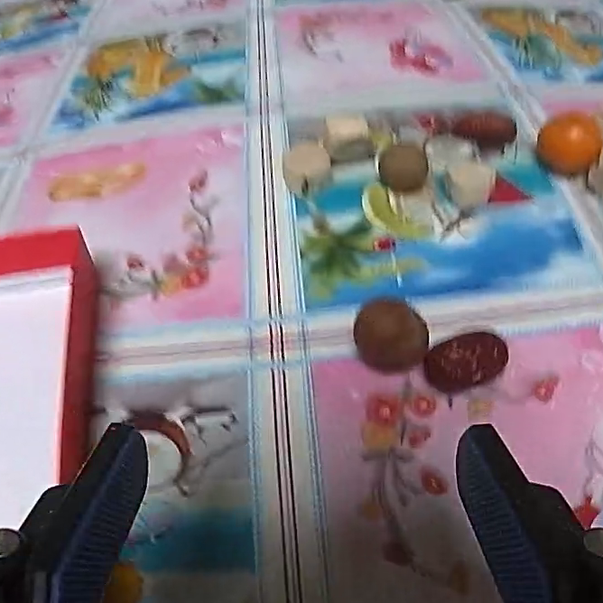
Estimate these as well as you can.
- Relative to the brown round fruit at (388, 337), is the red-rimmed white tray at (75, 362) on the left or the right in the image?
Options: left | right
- left
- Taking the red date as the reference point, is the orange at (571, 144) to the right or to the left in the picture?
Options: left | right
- right
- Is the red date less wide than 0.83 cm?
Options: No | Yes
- No
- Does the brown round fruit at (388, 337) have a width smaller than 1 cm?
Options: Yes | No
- No
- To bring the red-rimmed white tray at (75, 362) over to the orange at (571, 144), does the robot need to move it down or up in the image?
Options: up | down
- up
